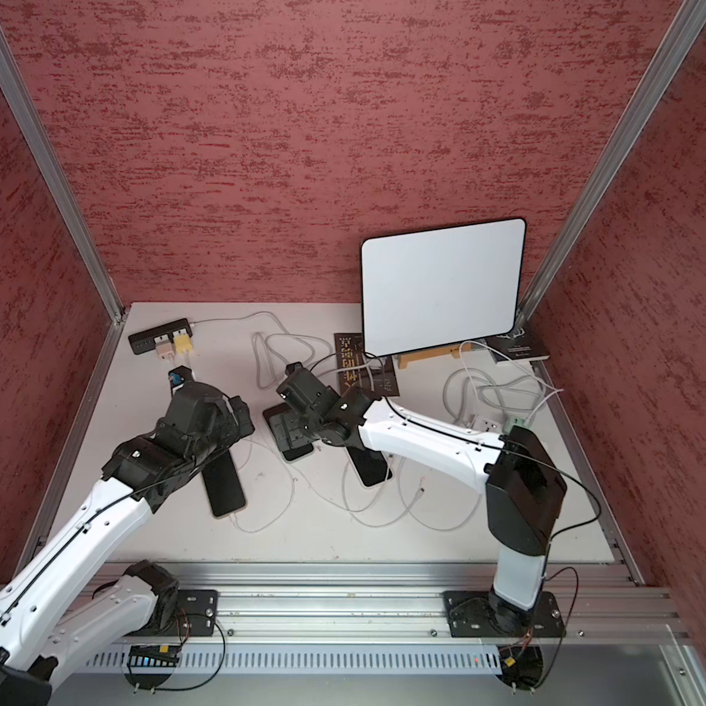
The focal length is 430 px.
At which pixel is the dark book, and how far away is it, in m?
(352, 363), 1.098 m
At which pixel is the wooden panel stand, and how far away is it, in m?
(403, 361), 1.082 m
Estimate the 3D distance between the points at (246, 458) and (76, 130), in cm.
77.5
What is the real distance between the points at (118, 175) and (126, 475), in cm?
73.0
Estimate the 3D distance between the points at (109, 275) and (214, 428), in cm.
77.5
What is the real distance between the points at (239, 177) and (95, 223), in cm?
38.8
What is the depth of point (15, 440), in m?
0.842
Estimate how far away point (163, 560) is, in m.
0.815
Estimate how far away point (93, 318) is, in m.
1.163
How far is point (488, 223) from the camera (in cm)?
96.3
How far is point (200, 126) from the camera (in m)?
0.870
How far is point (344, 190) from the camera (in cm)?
97.9
